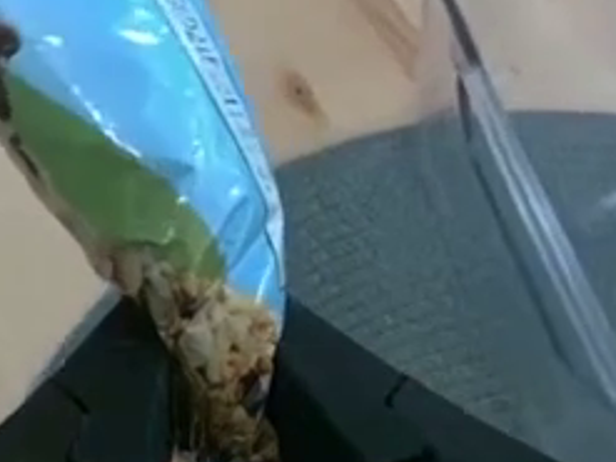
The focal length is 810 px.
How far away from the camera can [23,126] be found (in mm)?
86

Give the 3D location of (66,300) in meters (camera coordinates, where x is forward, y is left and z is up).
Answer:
(0.269, 0.082, -0.024)

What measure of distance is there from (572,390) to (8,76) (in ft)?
0.73

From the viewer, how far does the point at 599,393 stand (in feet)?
0.87

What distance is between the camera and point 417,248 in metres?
0.28

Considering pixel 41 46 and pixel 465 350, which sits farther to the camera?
pixel 465 350

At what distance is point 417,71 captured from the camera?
296 millimetres

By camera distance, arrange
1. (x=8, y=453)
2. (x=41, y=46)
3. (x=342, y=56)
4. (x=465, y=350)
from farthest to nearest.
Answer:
(x=342, y=56) → (x=465, y=350) → (x=41, y=46) → (x=8, y=453)

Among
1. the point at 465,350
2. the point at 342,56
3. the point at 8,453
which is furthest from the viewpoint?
the point at 342,56

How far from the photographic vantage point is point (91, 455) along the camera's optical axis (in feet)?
0.20

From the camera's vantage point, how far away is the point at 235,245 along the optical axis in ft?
0.28

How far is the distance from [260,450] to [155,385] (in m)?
0.02

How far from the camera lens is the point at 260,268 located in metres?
0.09

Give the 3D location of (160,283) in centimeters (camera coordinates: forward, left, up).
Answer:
(8.6, 1.6, -0.6)

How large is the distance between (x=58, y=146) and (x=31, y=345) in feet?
0.65

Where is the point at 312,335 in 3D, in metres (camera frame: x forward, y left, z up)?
(0.088, 0.000, -0.011)

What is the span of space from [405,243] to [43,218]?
0.12 m

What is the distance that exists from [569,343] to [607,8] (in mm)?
120

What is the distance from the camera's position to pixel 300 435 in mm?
76

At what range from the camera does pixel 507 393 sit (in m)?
0.27

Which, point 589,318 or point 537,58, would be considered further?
point 537,58

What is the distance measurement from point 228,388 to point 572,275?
8.24 inches

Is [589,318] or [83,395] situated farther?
[589,318]
